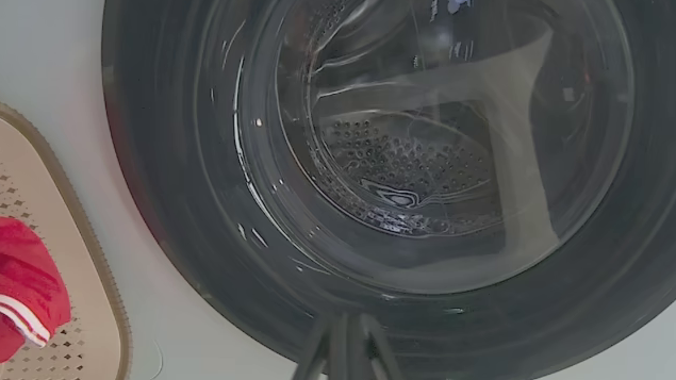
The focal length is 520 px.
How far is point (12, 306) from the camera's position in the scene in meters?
0.303

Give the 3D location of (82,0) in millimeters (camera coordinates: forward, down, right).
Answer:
(298, -105, -141)

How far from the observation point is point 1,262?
1.020 feet

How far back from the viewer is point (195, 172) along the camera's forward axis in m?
0.344

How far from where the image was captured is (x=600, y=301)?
1.094 ft

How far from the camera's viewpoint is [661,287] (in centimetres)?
31.9

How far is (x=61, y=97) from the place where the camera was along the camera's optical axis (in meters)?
0.325

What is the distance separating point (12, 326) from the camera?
31.1 cm

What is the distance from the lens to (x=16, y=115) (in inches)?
12.59

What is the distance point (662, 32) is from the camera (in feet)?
0.924
